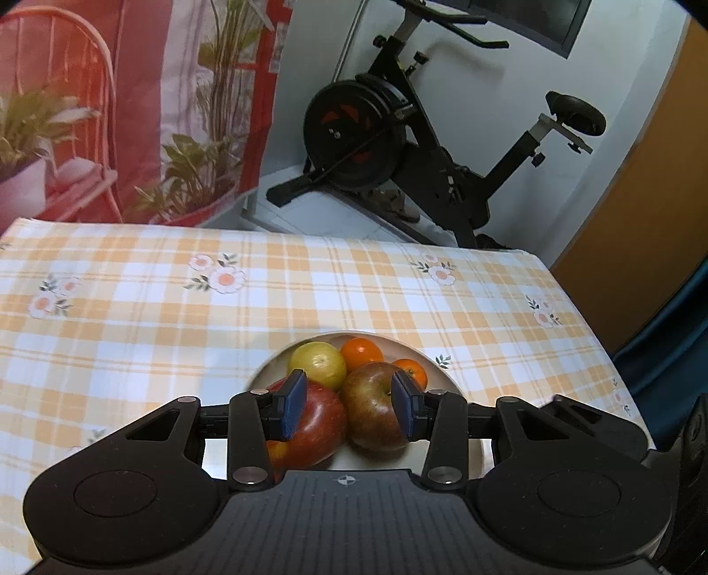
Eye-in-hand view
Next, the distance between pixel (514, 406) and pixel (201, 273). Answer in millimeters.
317 millimeters
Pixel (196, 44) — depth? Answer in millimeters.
452 millimeters
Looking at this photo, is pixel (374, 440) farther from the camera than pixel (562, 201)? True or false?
False
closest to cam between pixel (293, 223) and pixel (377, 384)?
Pixel (377, 384)
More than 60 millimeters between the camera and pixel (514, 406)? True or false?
True
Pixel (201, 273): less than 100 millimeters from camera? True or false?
False
